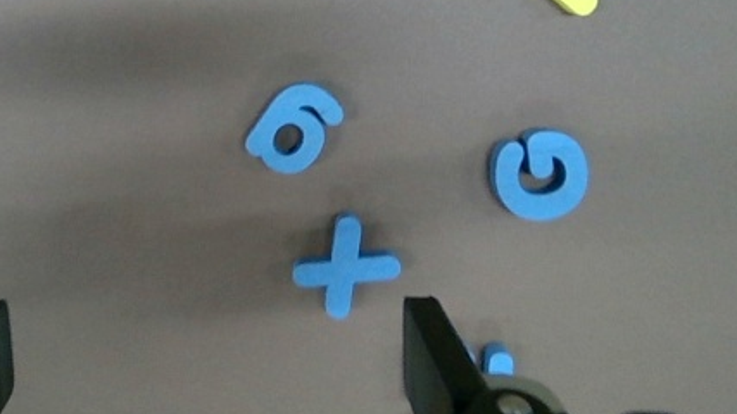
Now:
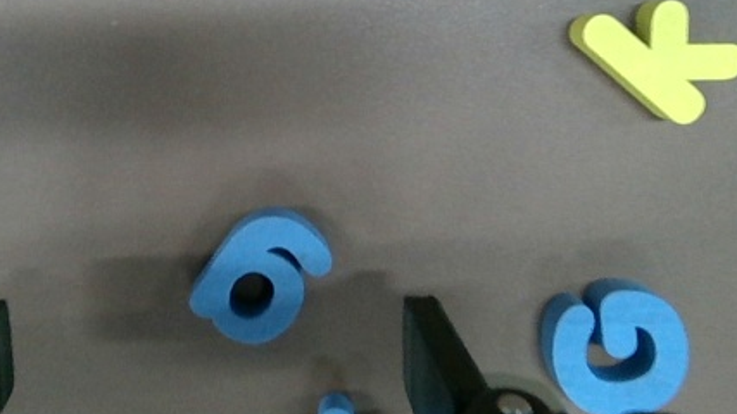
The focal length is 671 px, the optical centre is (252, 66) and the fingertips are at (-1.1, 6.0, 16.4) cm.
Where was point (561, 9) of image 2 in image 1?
out of view
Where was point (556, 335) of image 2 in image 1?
[498, 163]
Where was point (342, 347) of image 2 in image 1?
[351, 179]
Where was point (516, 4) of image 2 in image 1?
out of view
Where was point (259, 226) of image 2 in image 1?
[293, 91]
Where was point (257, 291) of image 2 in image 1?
[292, 136]
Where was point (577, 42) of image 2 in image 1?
out of view
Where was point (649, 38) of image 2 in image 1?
out of view
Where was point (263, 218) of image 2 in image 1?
[296, 86]
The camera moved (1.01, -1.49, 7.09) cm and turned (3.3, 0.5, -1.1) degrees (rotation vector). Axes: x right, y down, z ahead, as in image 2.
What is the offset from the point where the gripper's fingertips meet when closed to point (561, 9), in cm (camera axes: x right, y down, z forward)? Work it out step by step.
Match in image 1: out of view, so can't triangulate
Depth by eye ≈ 15.4 cm
Right of the camera = (x - centre x) × depth / focal length = (561 - 252) × 15.4 / 671 = 7.1 cm
Down from the camera = (y - centre y) × depth / focal length = (9 - 66) × 15.4 / 671 = -1.3 cm
From the fingertips = (right, down, depth) - fingertips = (7.1, -1.3, 15.4) - (-1.1, 6.0, 16.4) = (8.2, -7.3, -1.0) cm
Is that point where the fingertips would close? no
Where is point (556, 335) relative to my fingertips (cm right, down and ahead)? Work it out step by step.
Match in image 1: (498, 163)
Lens distortion: small
Without the rotation = (498, 163) rotated by (-3.3, -0.5, 1.1) degrees = (492, 207)
Disparity in y = 207 - 335 = -128 px
Pixels from centre = 207 - 66 = 141 px
Depth = (focal length × move down - pixels from centre × move ahead) / disparity = (671 × (-1.49) - 141 × 7.09) / (-128) = (-999.79 - 999.69) / (-128) = -1999.48 / (-128) = 15.6 cm
Right of the camera = (x - centre x) × depth / focal length = (556 - 252) × 15.6 / 671 = 7.1 cm
Down from the camera = (y - centre y) × depth / focal length = (335 - 66) × 15.6 / 671 = 6.3 cm
From the fingertips = (right, down, depth) - fingertips = (7.1, 6.3, 15.6) - (-1.1, 6.0, 16.4) = (8.2, 0.3, -0.8) cm
Is that point where the fingertips would close? no
